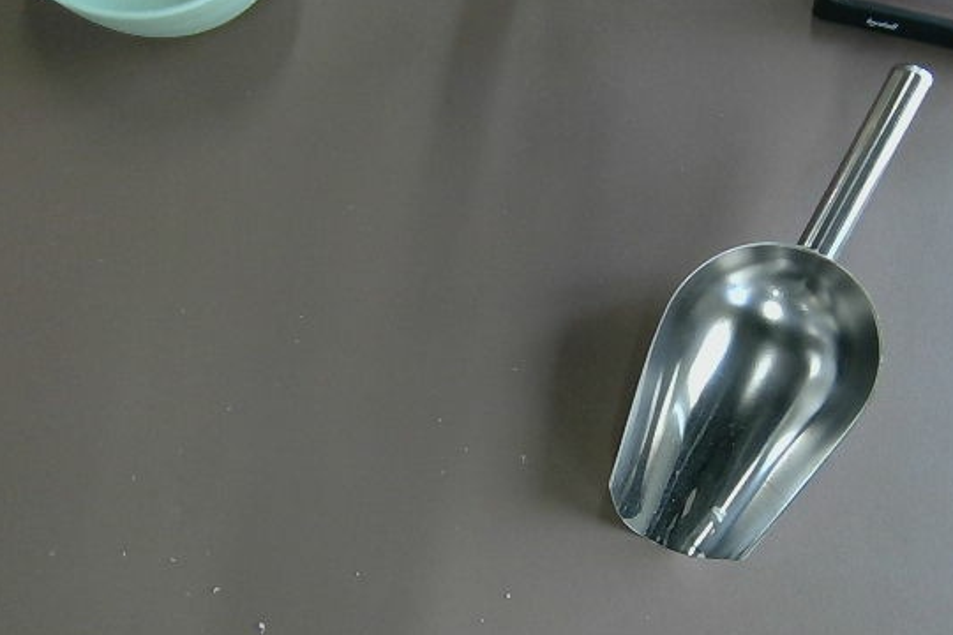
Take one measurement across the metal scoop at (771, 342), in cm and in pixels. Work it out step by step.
Physical size ≈ 23.6 cm
Edges: (669, 548), (910, 65)
Size in the image = √((910 − 669)² + (548 − 65)²) = 540 px
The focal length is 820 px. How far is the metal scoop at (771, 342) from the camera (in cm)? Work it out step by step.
Depth = focal length × physical size / size in the image = 820 × 23.6 / 540 = 35.8 cm
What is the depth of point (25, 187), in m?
0.394
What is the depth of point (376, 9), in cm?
41.1
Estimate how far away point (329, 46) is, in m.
0.408
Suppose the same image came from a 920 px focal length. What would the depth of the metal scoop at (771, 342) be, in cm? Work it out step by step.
Depth = focal length × physical size / size in the image = 920 × 23.6 / 540 = 40.2 cm
